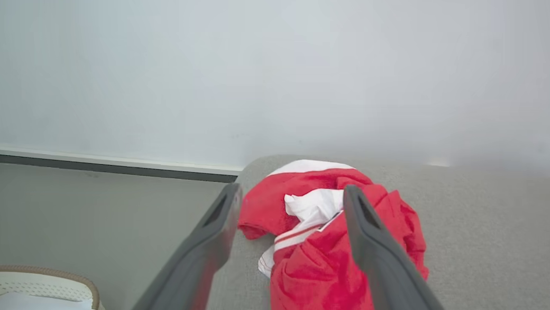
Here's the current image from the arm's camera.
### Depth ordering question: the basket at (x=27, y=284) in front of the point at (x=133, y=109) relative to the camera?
yes

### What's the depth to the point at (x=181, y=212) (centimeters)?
80.7 centimeters

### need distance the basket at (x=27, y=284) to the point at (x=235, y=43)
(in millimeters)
680 millimeters

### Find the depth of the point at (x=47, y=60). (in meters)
0.695 meters

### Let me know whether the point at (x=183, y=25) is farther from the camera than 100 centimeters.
no

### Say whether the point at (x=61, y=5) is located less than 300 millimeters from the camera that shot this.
no

